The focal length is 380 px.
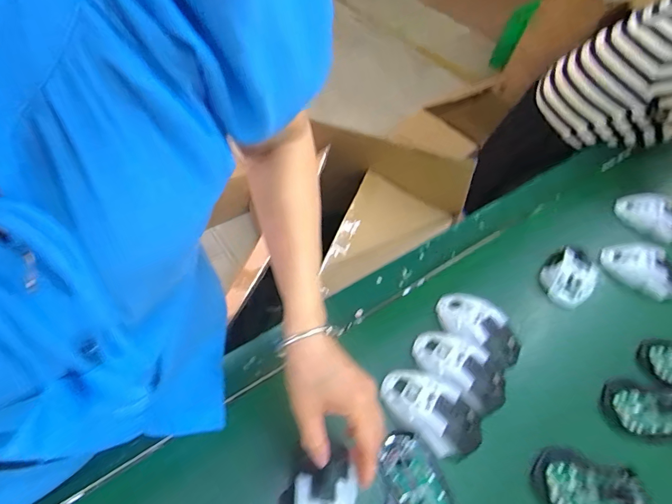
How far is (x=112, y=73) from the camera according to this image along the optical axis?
0.451 feet

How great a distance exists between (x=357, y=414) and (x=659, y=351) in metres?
0.488

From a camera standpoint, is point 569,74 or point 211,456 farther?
point 569,74

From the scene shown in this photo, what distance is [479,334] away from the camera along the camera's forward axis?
49.6 centimetres

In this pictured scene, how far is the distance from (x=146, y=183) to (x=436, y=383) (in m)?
0.387

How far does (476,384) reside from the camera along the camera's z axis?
46.6cm

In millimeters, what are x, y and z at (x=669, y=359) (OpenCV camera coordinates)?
(441, 144, 550)

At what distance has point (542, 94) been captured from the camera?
90.3 cm

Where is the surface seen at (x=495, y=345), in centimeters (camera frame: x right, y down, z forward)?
(19.9, 11.9, 50.1)

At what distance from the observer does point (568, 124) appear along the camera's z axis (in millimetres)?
858

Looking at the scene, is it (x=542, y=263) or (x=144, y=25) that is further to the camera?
(x=542, y=263)

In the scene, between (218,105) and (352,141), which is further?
(352,141)

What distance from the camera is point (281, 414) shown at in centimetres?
43.3

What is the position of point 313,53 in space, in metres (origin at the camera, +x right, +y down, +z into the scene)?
(-0.015, -0.124, 0.233)

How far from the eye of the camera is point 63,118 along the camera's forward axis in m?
0.132

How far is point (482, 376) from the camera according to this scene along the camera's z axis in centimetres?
46.9

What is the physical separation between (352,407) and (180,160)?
0.756 feet

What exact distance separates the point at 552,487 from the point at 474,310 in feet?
0.669

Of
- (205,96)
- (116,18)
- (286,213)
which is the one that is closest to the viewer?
(116,18)

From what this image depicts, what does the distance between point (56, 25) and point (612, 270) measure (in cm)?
74.3

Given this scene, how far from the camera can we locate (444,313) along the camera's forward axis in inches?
21.16

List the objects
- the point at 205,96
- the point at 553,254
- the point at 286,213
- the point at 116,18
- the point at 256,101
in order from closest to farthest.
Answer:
the point at 116,18 → the point at 205,96 → the point at 256,101 → the point at 286,213 → the point at 553,254

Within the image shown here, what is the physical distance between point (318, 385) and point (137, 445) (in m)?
0.225
